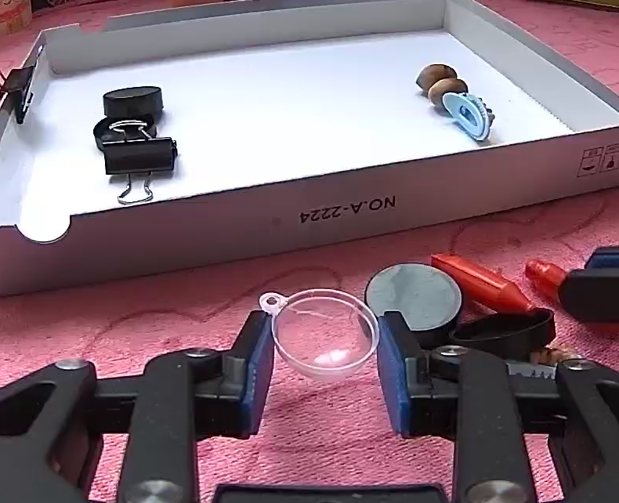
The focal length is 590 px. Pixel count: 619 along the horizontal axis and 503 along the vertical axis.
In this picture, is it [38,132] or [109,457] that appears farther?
[38,132]

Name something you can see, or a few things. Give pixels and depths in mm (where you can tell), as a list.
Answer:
- black ring (502, 327)
- blue clip (468, 115): 292 mm
- clear plastic half-dome (326, 333)
- white box lid (302, 216): 214 mm
- black disc (132, 100): 291 mm
- black binder clip (139, 154): 258 mm

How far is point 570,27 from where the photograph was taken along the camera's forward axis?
43.9 centimetres

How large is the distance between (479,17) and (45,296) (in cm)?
32.2

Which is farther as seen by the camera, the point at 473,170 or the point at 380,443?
the point at 473,170

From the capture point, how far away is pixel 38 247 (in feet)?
0.636

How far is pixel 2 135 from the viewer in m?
0.254

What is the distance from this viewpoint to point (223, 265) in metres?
0.221

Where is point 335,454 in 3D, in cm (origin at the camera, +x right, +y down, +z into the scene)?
(0.7, 5.8, 16.1)

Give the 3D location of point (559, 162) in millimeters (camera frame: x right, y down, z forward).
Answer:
(106, -36, 231)

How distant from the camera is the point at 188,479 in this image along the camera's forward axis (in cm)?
6.8

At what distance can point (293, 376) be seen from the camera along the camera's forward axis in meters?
0.182

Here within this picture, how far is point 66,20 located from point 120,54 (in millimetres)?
167

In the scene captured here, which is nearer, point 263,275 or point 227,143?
point 263,275

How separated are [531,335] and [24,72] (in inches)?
11.23

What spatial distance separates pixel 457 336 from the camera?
0.582 ft

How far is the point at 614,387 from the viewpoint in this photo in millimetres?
88

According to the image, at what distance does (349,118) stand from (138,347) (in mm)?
175
